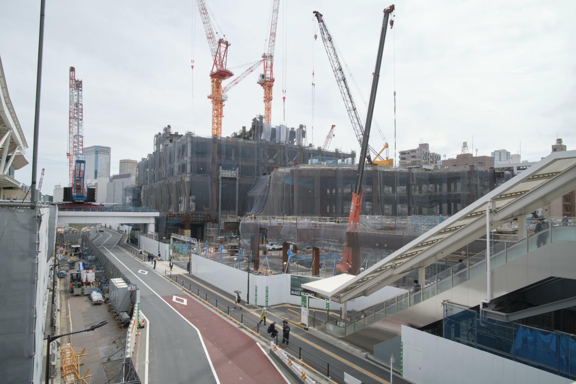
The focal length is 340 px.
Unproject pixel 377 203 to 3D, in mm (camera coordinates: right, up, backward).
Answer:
(10217, -1353, -38844)

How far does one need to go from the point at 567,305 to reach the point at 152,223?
51099 millimetres

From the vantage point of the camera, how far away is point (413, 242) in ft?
37.9

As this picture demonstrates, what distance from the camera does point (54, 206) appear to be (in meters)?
29.6

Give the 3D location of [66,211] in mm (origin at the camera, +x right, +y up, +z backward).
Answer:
(-28362, -2503, -43312)

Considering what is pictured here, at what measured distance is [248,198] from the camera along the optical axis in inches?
2285

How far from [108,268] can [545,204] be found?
1203 inches

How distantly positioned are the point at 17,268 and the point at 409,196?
41042 millimetres

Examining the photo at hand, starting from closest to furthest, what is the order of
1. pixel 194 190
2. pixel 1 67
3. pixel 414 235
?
pixel 1 67
pixel 414 235
pixel 194 190

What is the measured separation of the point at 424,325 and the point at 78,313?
20.1 meters

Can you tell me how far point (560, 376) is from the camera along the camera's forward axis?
814cm

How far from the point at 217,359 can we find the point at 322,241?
14.1 metres

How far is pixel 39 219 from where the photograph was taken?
6688 mm

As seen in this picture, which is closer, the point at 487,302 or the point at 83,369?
the point at 487,302

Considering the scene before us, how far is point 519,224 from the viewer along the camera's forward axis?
11406 millimetres

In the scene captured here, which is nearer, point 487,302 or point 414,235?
point 487,302

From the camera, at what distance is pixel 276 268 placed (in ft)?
92.6

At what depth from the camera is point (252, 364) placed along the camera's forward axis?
1309cm

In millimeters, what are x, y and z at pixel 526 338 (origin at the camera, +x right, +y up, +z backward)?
(6349, -3918, -9039)

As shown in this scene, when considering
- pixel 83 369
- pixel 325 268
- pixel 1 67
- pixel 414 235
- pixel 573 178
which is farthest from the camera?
pixel 325 268

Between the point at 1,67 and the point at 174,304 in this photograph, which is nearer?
the point at 1,67

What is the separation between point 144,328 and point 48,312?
26.5ft

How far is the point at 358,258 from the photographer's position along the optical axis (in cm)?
2283
